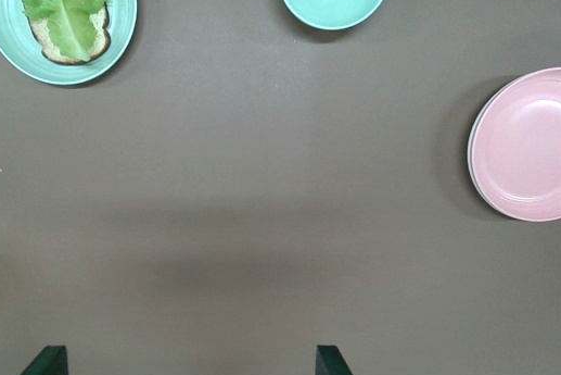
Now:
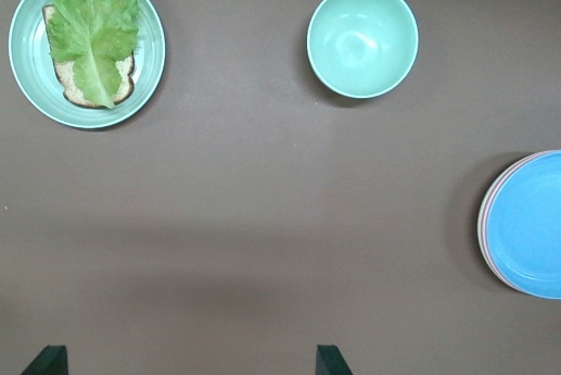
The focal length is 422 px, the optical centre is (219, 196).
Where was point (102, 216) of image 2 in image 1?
[92, 171]
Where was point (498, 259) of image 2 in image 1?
[490, 188]
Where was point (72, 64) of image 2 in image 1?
[46, 21]
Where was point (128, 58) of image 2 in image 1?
[101, 10]
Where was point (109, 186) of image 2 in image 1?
[96, 141]
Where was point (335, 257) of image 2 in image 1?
[324, 195]
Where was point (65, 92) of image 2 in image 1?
[44, 51]
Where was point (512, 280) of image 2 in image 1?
[506, 208]
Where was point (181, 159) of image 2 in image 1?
[164, 108]
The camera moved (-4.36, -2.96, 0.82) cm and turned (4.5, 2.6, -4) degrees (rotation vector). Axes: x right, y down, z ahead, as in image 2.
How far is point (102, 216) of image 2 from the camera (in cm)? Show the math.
Same point in image 1: (92, 171)
Lens distortion: small
Without the rotation = (92, 171) rotated by (-4.5, -2.6, 4) degrees = (72, 194)
Shift in x = 72 - 102 = -30 px
Pixels from centre = 72 - 219 = -147 px
Depth = (focal length · move right - pixels from centre · move ahead) / shift = (422 · (-4.36) - (-147) · 0.82) / (-30) = (-1839.92 - (-120.54)) / (-30) = -1719.38 / (-30) = 57.3 cm
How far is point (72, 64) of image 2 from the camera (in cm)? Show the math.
Same point in image 1: (46, 21)
Lens distortion: small
Without the rotation = (46, 21) rotated by (-4.5, -2.6, 4) degrees = (40, 44)
Shift in x = 40 - 72 = -32 px
Pixels from centre = 40 - 219 = -179 px
Depth = (focal length · move right - pixels from centre · move ahead) / shift = (422 · (-4.36) - (-179) · 0.82) / (-32) = (-1839.92 - (-146.78)) / (-32) = -1693.14 / (-32) = 52.9 cm
